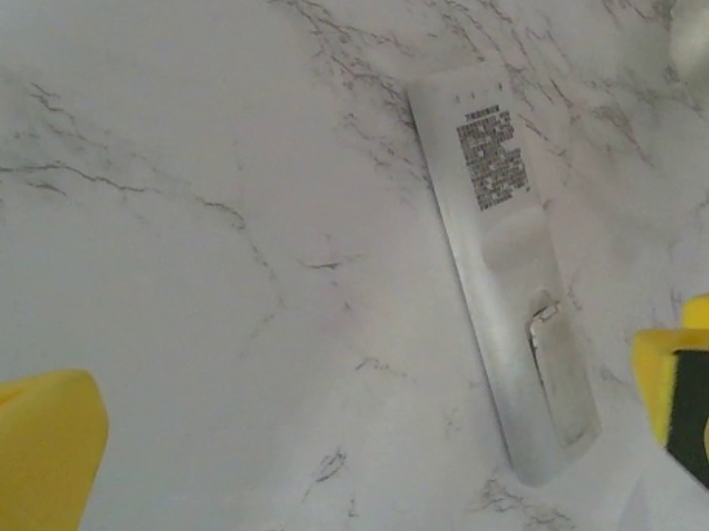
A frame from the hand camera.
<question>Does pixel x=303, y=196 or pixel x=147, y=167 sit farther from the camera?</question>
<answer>pixel x=303, y=196</answer>
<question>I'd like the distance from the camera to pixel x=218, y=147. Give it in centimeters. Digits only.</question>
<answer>19.4</answer>
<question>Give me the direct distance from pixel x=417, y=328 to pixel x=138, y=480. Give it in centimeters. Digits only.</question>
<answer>11.2</answer>
